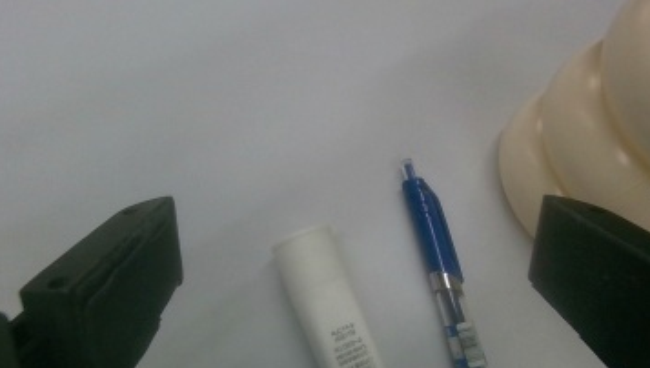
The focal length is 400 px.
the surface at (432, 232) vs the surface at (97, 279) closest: surface at (97, 279)
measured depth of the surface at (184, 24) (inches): 8.1
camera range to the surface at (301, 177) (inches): 7.1
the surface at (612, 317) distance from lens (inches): 2.9
